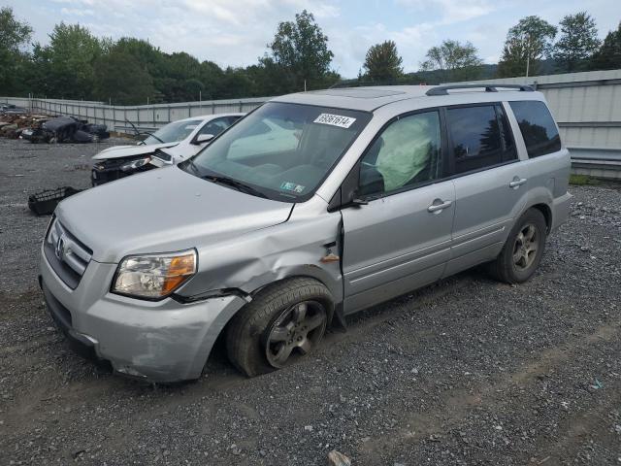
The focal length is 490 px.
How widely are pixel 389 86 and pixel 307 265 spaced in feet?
7.40

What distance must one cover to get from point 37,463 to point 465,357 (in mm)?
2728

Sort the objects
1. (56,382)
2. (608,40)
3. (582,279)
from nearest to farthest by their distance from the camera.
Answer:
1. (56,382)
2. (582,279)
3. (608,40)

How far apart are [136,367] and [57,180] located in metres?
10.3

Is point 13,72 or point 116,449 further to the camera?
point 13,72

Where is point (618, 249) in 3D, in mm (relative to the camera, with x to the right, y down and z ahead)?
(3646, 201, 5832)

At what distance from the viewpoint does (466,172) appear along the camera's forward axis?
4.04m

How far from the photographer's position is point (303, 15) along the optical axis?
197 feet

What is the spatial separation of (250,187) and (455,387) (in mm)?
1900

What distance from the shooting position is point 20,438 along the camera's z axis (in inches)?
104

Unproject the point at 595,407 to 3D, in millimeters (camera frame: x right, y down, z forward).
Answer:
(1758, 1075, 3041)

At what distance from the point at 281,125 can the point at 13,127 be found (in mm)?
26768

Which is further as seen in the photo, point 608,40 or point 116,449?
point 608,40

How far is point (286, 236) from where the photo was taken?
9.91ft

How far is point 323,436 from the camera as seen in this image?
8.96 ft

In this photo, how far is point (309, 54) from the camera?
195 ft

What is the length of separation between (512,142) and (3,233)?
6.24 meters

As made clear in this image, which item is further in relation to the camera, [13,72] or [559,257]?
[13,72]

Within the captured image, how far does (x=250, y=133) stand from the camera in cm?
411

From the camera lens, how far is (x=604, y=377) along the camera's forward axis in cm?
336

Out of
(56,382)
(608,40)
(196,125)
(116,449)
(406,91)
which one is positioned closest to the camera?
(116,449)

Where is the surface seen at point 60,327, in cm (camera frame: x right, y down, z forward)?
(-149, 56, 293)

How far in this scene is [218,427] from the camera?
276cm
